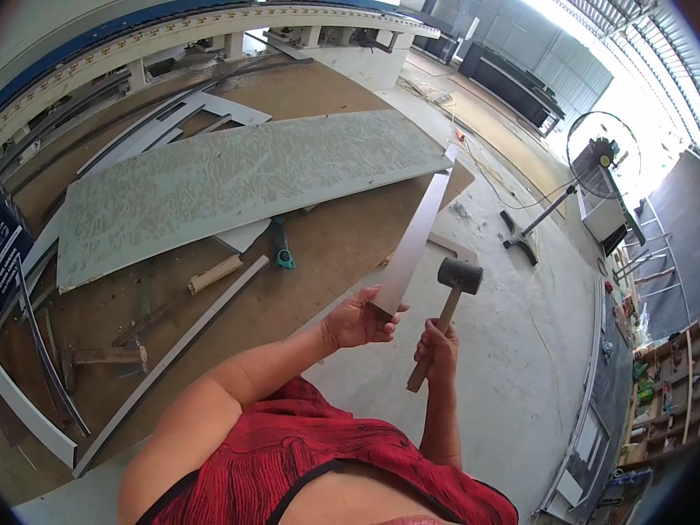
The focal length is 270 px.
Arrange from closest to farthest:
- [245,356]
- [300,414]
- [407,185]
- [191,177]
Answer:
[245,356], [300,414], [191,177], [407,185]

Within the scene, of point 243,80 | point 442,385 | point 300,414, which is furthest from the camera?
point 243,80

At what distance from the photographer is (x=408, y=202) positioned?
777 millimetres

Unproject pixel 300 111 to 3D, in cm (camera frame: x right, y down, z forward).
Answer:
(-17.6, -55.5, 86.8)

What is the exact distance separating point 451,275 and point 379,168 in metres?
0.400

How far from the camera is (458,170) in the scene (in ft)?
3.148

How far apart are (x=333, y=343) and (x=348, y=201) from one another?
15.72 inches

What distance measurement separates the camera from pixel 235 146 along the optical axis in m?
0.641

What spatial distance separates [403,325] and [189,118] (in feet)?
4.069

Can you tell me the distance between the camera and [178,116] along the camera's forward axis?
66.5cm

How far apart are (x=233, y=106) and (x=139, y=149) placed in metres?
0.362

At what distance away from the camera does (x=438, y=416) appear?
16.07 inches

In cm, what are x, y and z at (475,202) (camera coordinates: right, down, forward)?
(99.2, -45.5, 191.6)

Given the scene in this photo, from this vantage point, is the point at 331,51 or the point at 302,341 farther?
the point at 331,51

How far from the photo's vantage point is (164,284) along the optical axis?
18.00 inches

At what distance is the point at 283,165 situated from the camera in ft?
2.129

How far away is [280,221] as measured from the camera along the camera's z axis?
1.976 feet

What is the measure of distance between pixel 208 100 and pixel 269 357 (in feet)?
2.988

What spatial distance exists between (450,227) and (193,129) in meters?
1.511

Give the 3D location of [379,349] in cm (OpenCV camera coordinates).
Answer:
(13.5, 38.7, 115.1)

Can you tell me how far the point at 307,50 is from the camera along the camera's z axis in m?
1.290

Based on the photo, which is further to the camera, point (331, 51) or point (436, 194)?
point (331, 51)

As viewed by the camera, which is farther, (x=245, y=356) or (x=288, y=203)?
(x=288, y=203)
